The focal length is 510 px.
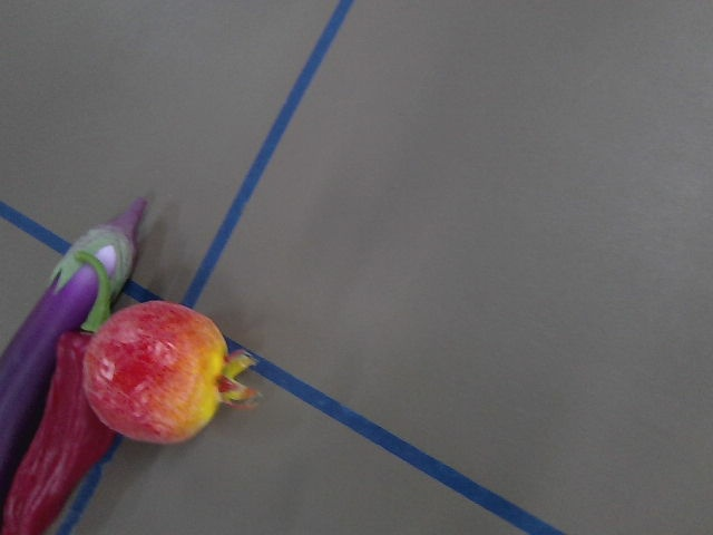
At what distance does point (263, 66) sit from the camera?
0.372m

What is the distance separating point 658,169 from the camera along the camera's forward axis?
0.304 meters

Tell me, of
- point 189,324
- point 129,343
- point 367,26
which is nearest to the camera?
point 129,343

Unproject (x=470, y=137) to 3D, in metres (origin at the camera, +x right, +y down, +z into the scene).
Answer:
(0.073, -0.082, 0.330)

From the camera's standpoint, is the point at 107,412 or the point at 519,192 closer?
the point at 107,412

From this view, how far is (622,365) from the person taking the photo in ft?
0.941

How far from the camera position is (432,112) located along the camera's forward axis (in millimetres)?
339

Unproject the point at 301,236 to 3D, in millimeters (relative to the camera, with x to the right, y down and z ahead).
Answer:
(-36, -19, 339)

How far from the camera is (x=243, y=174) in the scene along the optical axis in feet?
1.169

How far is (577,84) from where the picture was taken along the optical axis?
0.325m

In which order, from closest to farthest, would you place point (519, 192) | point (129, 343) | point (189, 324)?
point (129, 343)
point (189, 324)
point (519, 192)

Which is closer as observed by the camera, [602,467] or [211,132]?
[602,467]

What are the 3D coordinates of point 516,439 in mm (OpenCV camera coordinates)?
(90, 98, 289)

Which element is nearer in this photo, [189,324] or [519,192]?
[189,324]

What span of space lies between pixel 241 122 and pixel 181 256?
10.4 centimetres

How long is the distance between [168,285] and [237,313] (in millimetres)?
55

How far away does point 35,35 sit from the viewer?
42.1 cm

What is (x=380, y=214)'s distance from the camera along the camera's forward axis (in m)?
0.331

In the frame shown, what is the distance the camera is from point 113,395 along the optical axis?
0.878 ft

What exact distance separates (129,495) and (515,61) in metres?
0.372

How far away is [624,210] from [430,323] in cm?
13.2

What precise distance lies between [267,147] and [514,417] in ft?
0.772

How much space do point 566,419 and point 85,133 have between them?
387mm
